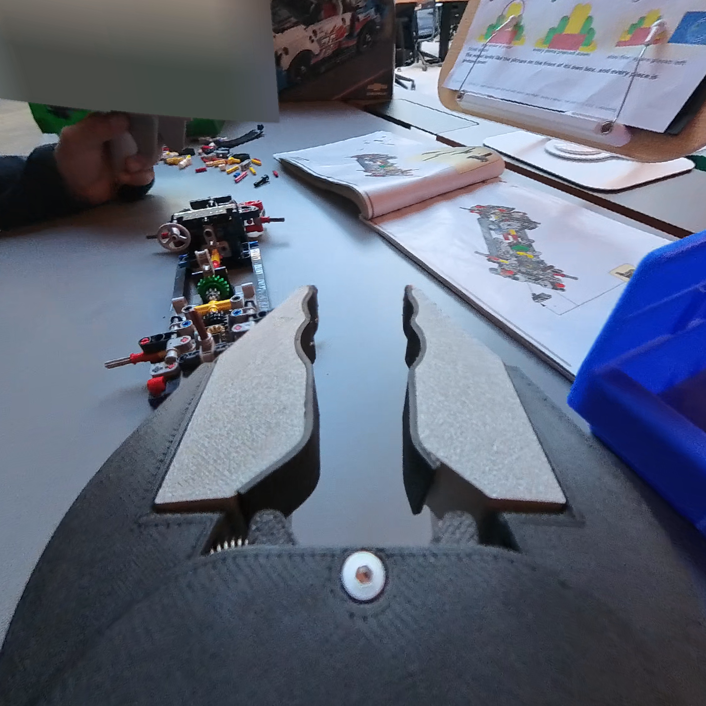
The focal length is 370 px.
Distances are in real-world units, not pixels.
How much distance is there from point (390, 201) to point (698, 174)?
37.4cm

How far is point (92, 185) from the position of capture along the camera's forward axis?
0.421 meters

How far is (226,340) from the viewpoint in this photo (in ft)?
0.777

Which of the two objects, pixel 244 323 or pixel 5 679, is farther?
pixel 244 323

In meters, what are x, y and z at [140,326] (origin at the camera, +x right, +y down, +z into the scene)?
(-0.162, -0.023, 0.281)

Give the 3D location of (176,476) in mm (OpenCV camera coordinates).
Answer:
(-32, 22, 69)

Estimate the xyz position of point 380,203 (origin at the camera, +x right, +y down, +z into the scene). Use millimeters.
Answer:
(28, -154, 359)

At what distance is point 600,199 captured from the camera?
1.242ft

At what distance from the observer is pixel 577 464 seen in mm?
71

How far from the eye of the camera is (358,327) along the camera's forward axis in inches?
10.38

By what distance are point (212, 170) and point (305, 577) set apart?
58.4 centimetres

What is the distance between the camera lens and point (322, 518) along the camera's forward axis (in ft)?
0.581

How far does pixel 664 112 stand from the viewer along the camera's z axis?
29.4 centimetres

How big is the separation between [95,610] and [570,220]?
41.3 cm

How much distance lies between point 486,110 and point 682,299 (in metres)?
0.372

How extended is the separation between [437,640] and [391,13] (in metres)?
0.921

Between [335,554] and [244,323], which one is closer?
[335,554]

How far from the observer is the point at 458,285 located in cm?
28.1

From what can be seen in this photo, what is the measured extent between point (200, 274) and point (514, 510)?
0.923ft

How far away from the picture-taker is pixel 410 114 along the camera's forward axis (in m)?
0.658
